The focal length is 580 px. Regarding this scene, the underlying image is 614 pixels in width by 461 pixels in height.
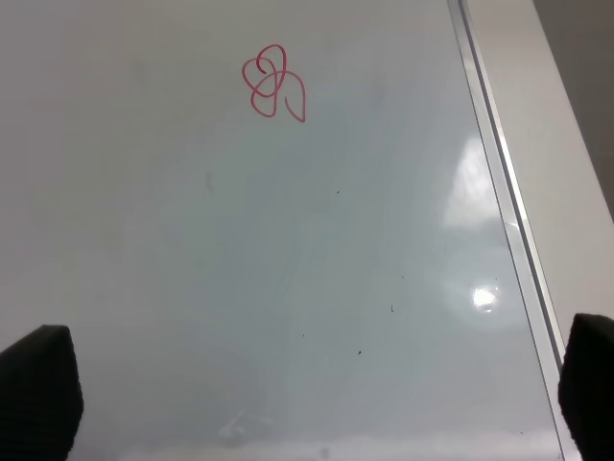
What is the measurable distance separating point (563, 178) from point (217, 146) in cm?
26.8

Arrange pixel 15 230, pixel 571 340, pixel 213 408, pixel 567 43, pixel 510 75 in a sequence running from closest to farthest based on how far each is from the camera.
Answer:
pixel 571 340 → pixel 213 408 → pixel 15 230 → pixel 510 75 → pixel 567 43

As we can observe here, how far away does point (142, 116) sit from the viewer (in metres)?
0.48

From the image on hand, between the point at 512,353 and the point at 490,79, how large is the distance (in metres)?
0.26

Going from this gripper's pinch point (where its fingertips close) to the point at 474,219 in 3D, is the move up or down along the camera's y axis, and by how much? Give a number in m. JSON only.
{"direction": "up", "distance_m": 0.041}

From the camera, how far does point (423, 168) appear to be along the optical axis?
0.45 meters

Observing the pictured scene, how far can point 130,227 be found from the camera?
0.42 meters

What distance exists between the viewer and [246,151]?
1.502 feet

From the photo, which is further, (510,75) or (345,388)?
(510,75)

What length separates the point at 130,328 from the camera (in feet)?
1.22

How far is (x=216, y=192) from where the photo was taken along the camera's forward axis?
0.44m

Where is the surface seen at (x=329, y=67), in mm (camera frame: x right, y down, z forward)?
(22, -146, 509)

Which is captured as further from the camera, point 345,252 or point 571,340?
point 345,252

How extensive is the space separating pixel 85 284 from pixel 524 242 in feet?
1.00

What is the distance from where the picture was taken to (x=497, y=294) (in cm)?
38.5

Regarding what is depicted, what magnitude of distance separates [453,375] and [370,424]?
0.195 feet

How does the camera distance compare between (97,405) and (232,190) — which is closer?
(97,405)

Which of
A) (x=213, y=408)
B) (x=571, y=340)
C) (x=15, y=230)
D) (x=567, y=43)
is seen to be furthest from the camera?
(x=567, y=43)

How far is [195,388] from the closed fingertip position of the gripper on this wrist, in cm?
24.8

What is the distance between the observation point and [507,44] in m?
0.54

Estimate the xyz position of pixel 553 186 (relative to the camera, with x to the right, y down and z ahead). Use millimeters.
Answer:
(187, -36, 438)

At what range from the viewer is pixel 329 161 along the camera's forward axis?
17.80 inches

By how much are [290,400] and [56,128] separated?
0.29 metres

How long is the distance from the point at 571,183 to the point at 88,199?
36.2cm

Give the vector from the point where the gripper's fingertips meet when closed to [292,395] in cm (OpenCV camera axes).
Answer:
(-1.2, 6.5, 22.6)

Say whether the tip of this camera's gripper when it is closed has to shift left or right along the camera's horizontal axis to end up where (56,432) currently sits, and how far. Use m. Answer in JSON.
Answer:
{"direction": "left", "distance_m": 0.051}

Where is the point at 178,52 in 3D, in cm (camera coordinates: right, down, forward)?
(-11.2, -16.2, 51.9)
